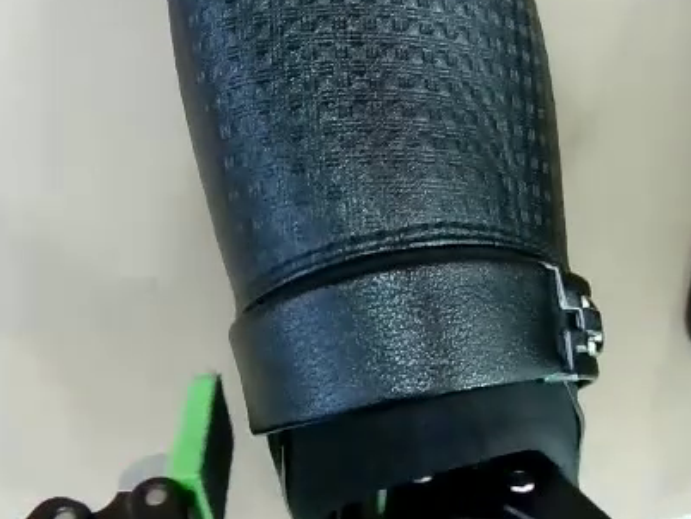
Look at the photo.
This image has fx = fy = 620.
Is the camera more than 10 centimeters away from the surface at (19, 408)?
Yes.
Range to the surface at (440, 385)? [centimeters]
10.1
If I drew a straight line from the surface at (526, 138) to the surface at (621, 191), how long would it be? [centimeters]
8.7
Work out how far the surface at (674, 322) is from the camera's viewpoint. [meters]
0.218
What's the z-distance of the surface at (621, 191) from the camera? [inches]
7.5
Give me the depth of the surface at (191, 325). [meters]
0.195
